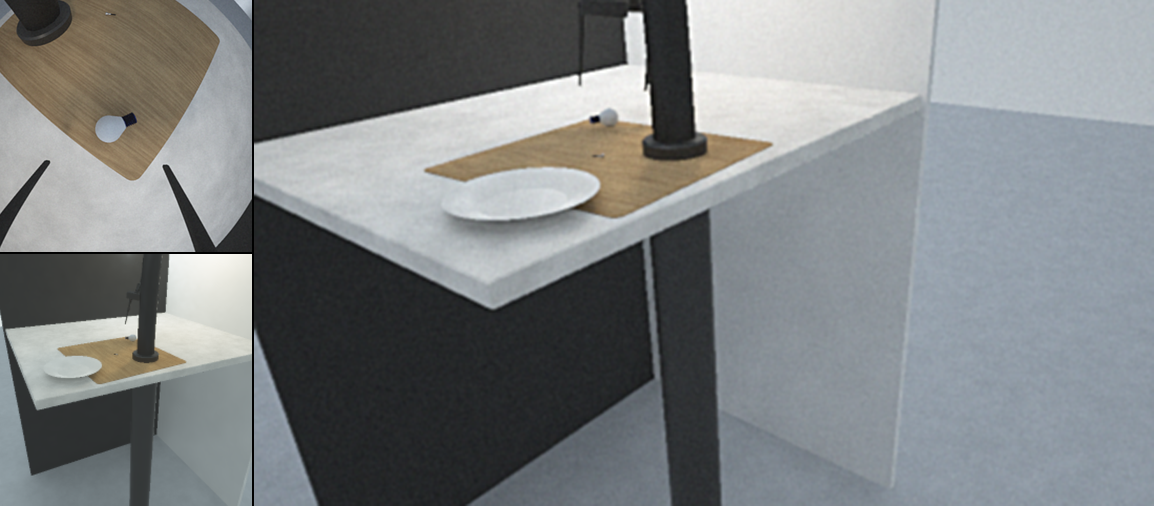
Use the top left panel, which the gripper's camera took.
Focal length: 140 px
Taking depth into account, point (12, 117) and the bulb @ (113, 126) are 14 cm apart.
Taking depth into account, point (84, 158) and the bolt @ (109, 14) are 21 cm apart.
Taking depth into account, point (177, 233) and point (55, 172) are 23 cm apart.
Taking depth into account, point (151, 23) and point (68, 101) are 18 cm apart.
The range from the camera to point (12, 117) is 14 cm.
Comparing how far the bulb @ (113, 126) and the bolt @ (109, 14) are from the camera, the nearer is the bulb.
